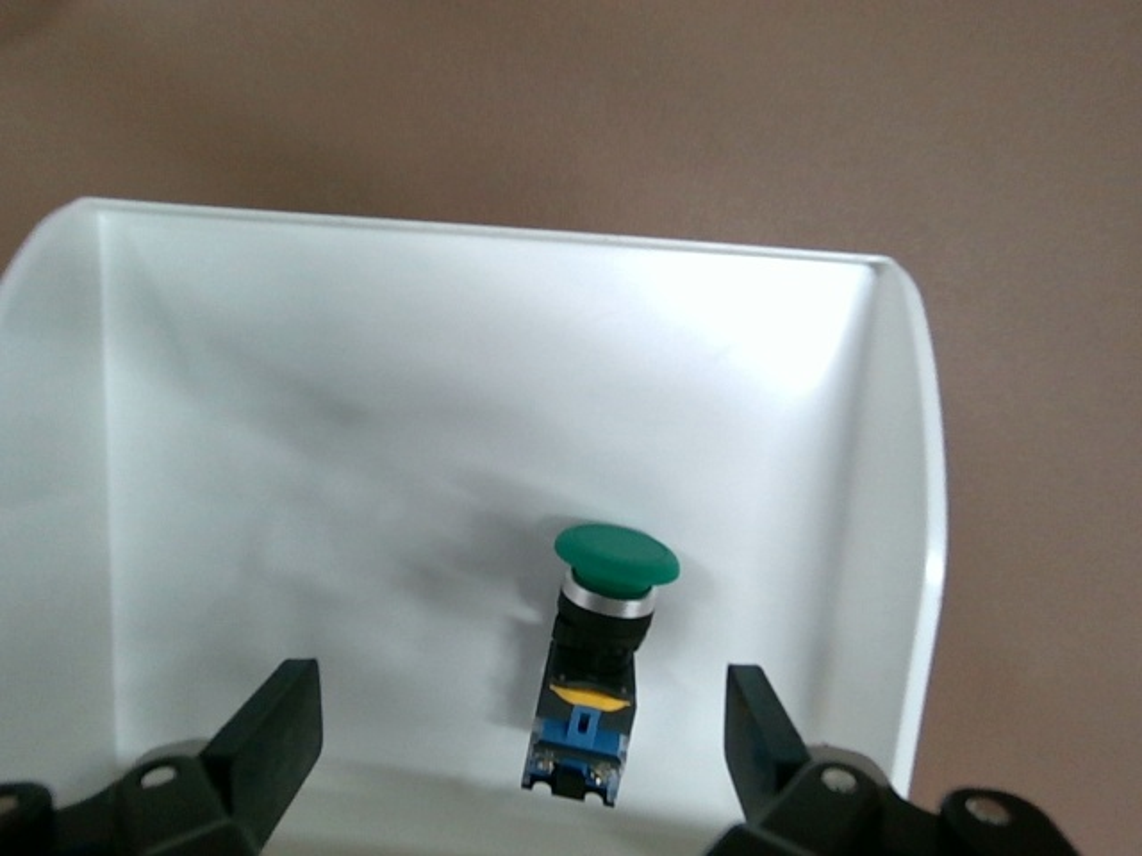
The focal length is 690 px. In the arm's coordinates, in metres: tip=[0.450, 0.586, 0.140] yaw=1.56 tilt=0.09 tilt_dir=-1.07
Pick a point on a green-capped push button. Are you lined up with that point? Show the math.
Green-capped push button: at (620, 562)
Going straight down, the gripper lands at: (558, 570)
Offset right in the picture ≈ 0.021 m
Offset up in the picture ≈ 0.011 m
Picture right, in the arm's axes = (cos(yaw), sin(yaw)) = (cos(1.56), sin(1.56)) = (0.011, 1.000)
Picture up, in the arm's axes = (-sin(yaw), cos(yaw)) = (-1.000, 0.011)
Move = offset right · picture right + offset up · picture up = 0.021 · (0.011, 1.000) + 0.011 · (-1.000, 0.011) = (-0.011, 0.021) m
New position = tip + move = (0.450, 0.586) + (-0.011, 0.021) = (0.439, 0.607) m
Length of the move = √((-0.011)² + 0.021²) = 0.024 m
Lined up (within 0.02 m)? 0.024 ≥ 0.02, so no
